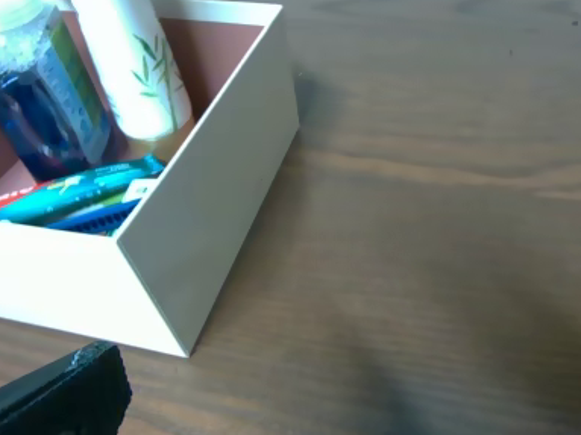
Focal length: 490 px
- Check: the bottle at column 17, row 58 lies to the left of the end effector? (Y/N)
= Y
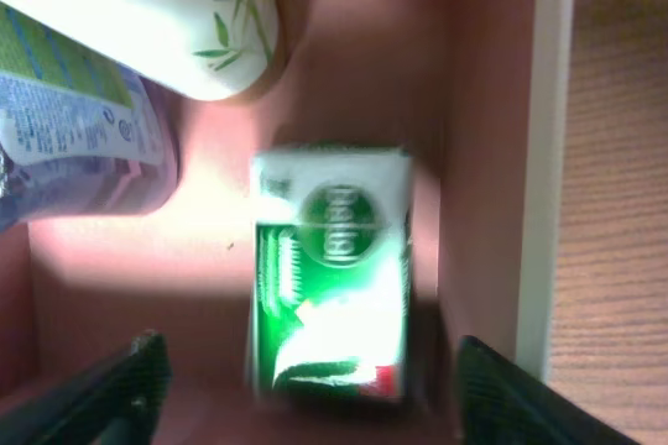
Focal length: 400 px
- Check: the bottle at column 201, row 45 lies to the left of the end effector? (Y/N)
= Y
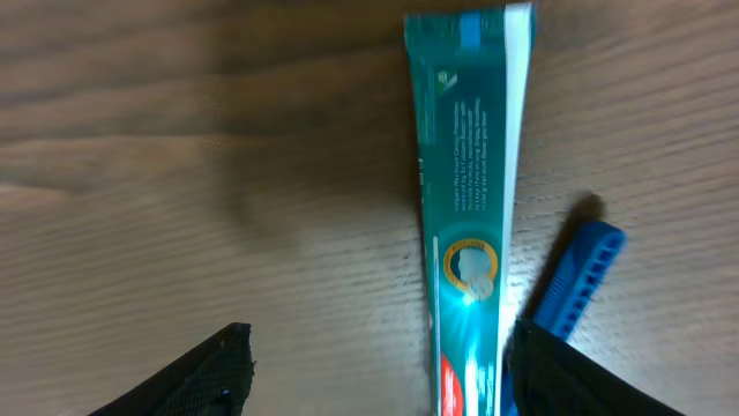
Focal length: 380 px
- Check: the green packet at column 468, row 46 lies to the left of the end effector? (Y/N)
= N
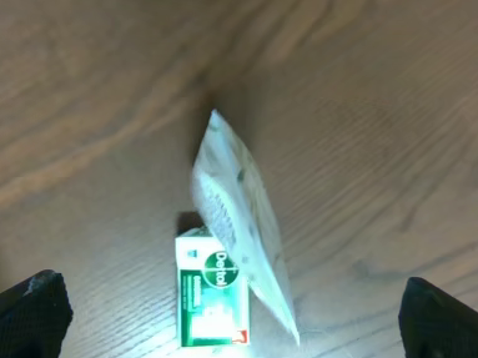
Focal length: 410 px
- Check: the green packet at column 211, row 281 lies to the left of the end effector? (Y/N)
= Y
